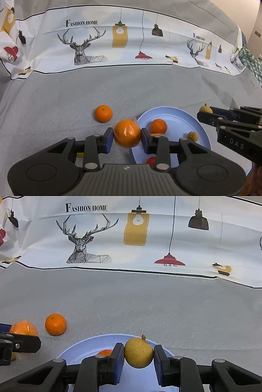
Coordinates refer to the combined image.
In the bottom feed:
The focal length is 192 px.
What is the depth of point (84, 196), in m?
0.477
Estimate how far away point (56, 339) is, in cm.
30.4
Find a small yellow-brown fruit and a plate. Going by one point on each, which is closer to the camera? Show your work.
Small yellow-brown fruit: pixel (139, 353), depth ≈ 13.4 cm
Plate: pixel (79, 349), depth ≈ 26.9 cm
Depths: 13.4 < 26.9
Closer: small yellow-brown fruit
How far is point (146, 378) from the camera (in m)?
0.257
